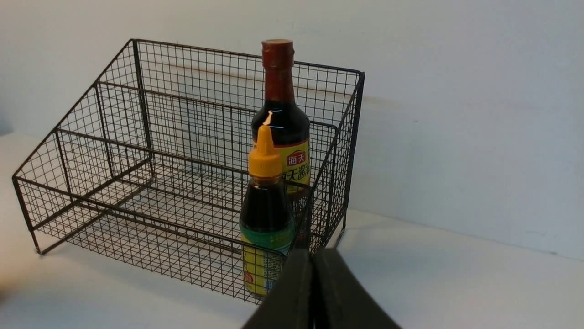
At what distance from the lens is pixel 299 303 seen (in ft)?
0.280

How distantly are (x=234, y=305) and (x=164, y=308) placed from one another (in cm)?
7.9

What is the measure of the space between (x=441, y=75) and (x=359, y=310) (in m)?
0.521

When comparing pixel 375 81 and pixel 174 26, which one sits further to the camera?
pixel 174 26

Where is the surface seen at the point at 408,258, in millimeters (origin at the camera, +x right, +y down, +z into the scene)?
(148, 120, 573)

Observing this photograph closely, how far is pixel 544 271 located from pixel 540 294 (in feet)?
0.174

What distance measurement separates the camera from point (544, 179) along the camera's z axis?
1.821ft

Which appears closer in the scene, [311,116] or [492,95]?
[492,95]

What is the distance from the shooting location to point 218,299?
490 millimetres

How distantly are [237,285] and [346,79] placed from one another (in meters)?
0.319

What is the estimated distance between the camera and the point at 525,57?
1.656ft

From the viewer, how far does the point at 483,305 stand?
0.501 m

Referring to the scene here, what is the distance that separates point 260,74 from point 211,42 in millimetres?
93

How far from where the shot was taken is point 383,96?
0.588 m

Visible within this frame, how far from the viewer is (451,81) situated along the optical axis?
0.547 meters

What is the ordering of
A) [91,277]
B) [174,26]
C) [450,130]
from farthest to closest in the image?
[174,26] > [450,130] > [91,277]

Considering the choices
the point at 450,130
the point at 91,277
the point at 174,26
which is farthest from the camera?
the point at 174,26

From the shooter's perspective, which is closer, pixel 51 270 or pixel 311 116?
pixel 51 270

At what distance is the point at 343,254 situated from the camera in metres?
0.574

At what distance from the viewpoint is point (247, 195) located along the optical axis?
1.319ft

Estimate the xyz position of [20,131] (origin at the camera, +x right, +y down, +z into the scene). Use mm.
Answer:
(-610, -88, 903)

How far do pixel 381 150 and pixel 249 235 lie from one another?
0.294 meters

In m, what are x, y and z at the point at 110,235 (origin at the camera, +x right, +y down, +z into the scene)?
(-0.268, 0.090, 0.587)
